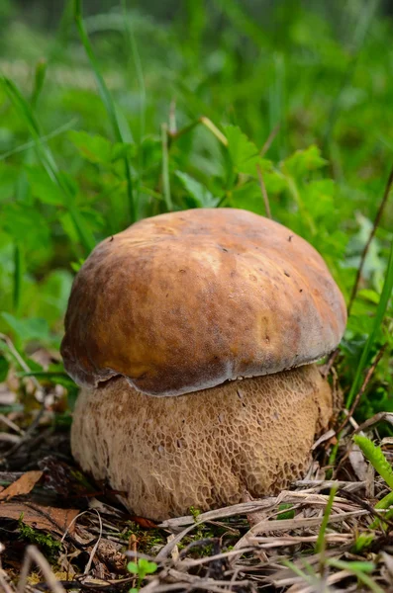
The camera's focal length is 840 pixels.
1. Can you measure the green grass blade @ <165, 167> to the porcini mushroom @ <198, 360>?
0.12 m.
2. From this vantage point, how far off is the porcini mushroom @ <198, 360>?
0.26 m.
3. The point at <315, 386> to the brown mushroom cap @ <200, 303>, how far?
0.06 m.
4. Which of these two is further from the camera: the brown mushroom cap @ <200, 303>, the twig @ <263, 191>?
The twig.
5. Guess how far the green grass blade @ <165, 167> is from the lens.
0.35 m.
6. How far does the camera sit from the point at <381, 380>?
0.33 m.
